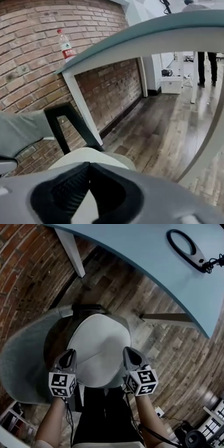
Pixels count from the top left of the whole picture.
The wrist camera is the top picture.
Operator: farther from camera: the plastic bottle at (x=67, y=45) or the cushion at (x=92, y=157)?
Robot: the plastic bottle
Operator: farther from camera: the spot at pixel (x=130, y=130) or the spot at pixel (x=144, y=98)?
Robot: the spot at pixel (x=144, y=98)
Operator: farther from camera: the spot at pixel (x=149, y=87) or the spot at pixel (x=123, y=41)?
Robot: the spot at pixel (x=149, y=87)
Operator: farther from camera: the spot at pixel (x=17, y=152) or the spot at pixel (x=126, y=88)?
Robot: the spot at pixel (x=126, y=88)
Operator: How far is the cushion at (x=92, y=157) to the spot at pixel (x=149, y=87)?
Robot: 1530mm
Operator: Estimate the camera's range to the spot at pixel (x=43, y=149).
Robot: 504mm
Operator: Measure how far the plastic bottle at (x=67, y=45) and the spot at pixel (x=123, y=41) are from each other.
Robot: 417mm
